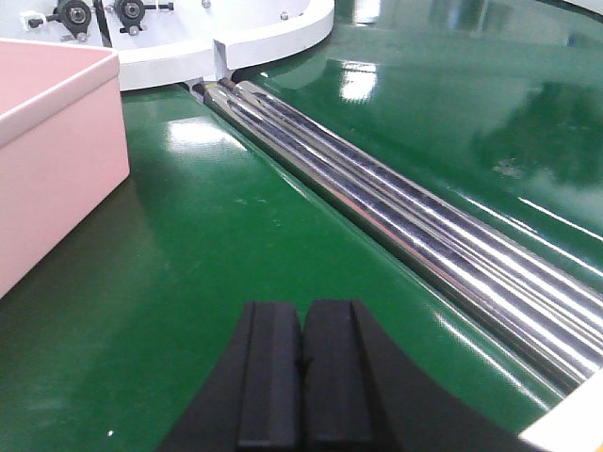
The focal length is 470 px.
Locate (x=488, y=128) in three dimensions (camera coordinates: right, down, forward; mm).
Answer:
(193, -85, 484)

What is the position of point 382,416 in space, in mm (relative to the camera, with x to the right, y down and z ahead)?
(12, 31, 71)

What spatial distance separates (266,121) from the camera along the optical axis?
49.3cm

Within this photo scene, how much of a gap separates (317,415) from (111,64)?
333 mm

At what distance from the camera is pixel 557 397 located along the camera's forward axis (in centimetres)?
24.0

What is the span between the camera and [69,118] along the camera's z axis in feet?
1.02

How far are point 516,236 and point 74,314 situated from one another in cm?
30.3

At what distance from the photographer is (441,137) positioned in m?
0.47

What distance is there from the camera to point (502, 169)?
1.376ft

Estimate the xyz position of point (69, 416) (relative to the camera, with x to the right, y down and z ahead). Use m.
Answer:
(-0.113, 0.101, 0.230)

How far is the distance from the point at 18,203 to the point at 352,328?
25.6 centimetres

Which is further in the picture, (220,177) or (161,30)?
(161,30)

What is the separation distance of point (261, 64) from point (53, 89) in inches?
14.78

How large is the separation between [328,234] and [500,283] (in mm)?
118

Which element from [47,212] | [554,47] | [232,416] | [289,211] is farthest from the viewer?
[554,47]

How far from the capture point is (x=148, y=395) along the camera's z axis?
239mm

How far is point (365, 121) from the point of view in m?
0.50

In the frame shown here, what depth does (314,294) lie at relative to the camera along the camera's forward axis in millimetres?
293

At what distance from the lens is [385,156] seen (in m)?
0.44

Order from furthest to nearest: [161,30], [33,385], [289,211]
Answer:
[161,30]
[289,211]
[33,385]

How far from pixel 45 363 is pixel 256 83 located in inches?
16.57

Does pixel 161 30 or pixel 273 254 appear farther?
pixel 161 30
